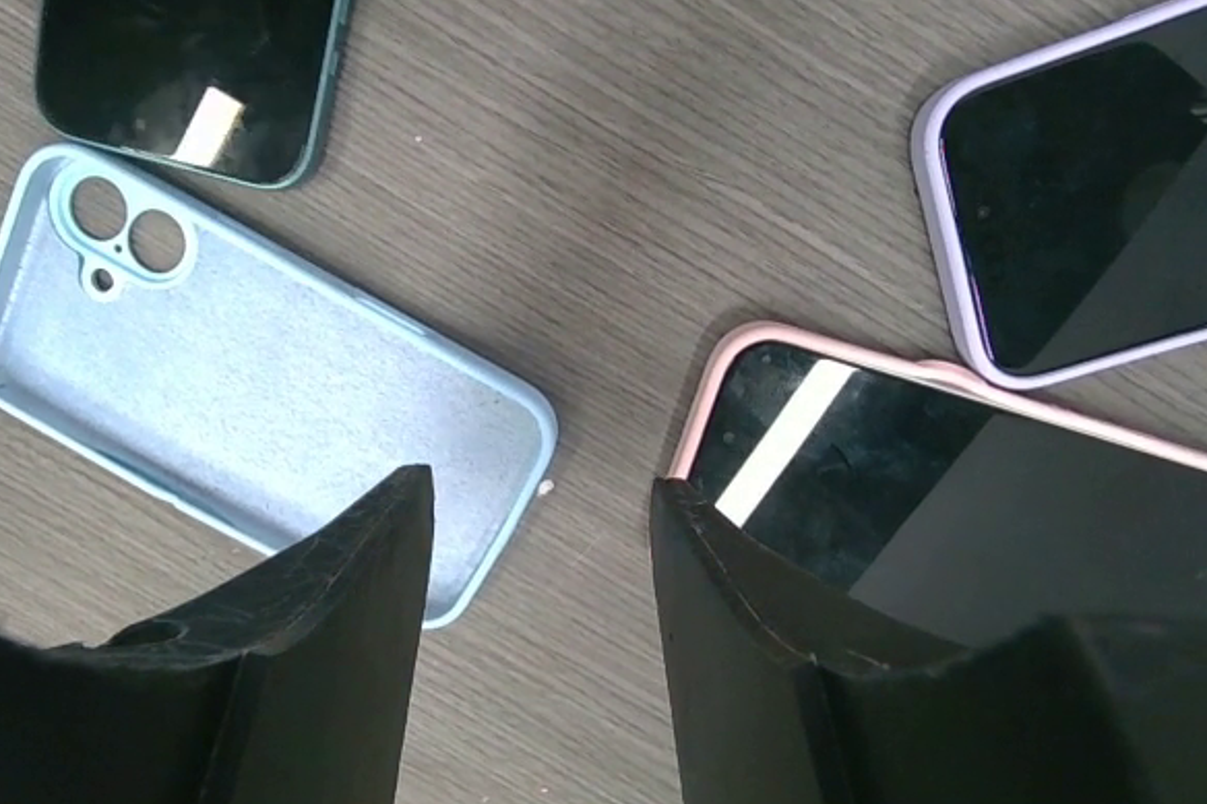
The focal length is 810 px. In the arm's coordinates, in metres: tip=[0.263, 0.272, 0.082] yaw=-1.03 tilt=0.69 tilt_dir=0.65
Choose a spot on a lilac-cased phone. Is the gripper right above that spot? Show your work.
Lilac-cased phone: pixel (1077, 215)
Going straight down, the gripper lands at: (563, 423)
Gap right in the image ≈ 0.116 m
Gap up in the image ≈ 0.054 m
Image right, in the arm's axes = (cos(yaw), sin(yaw)) = (cos(-1.03), sin(-1.03)) = (0.515, -0.857)
Image up, in the arm's axes = (-sin(yaw), cos(yaw)) = (0.857, 0.515)
Move = gap right * image right + gap up * image up = 0.116 * (0.515, -0.857) + 0.054 * (0.857, 0.515) = (0.106, -0.072) m
New position = tip + move = (0.263, 0.272) + (0.106, -0.072) = (0.369, 0.200) m
Length of the move = sqrt(0.106^2 + (-0.072)^2) = 0.128 m
Lined up (within 0.02 m)? 0.128 >= 0.02, so no
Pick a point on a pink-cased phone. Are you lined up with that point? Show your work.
Pink-cased phone: pixel (922, 484)
Going straight down, the gripper lands at: (563, 423)
Gap right in the image ≈ 0.090 m
Gap up in the image ≈ -0.012 m
Image right, in the arm's axes = (cos(yaw), sin(yaw)) = (cos(-1.03), sin(-1.03)) = (0.515, -0.857)
Image up, in the arm's axes = (-sin(yaw), cos(yaw)) = (0.857, 0.515)
Move = gap right * image right + gap up * image up = 0.090 * (0.515, -0.857) + (-0.012) * (0.857, 0.515) = (0.036, -0.083) m
New position = tip + move = (0.263, 0.272) + (0.036, -0.083) = (0.299, 0.189) m
Length of the move = sqrt(0.036^2 + (-0.083)^2) = 0.090 m
Lined up (within 0.02 m)? 0.090 >= 0.02, so no
